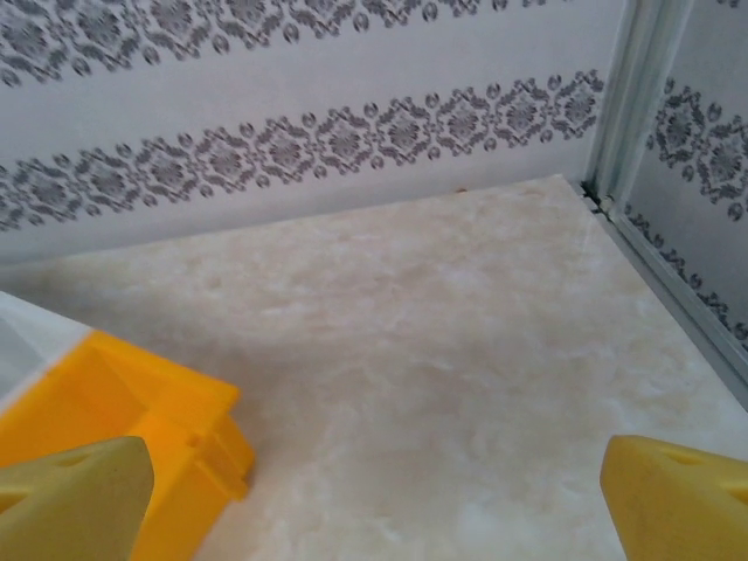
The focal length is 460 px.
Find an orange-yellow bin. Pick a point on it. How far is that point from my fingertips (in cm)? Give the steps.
Where the fingertips would meet: at (377, 459), depth ≈ 9.3 cm
Orange-yellow bin: at (129, 397), depth ≈ 31.5 cm
Forward = object depth - fingertip depth = 31.5 - 9.3 = 22.2 cm
Right of the fingertips ≈ -17.0 cm
Down from the fingertips ≈ 4.2 cm
Total distance = √(forward² + right² + down²) = √(22.2² + (-17.0)² + 4.2²) = 28.3 cm
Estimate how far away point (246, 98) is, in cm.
41.2
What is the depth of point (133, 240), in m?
0.50
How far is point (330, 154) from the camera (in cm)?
46.2
